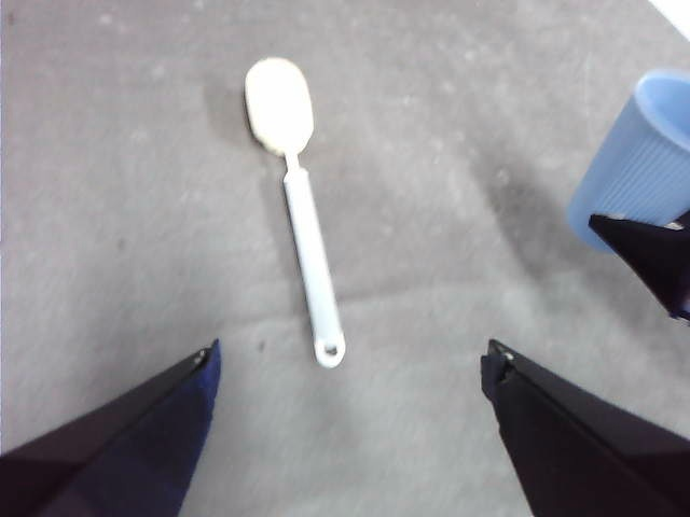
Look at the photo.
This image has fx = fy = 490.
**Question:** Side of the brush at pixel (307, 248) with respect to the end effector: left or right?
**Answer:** left

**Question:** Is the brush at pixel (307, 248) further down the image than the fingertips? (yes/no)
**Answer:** no

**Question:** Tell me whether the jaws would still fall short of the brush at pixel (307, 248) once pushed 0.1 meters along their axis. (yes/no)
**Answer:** yes

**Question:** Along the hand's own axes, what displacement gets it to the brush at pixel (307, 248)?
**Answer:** left: 0.034 meters, down: 0.050 meters, forward: 0.233 meters

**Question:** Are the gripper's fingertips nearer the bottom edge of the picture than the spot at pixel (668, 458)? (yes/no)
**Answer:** no

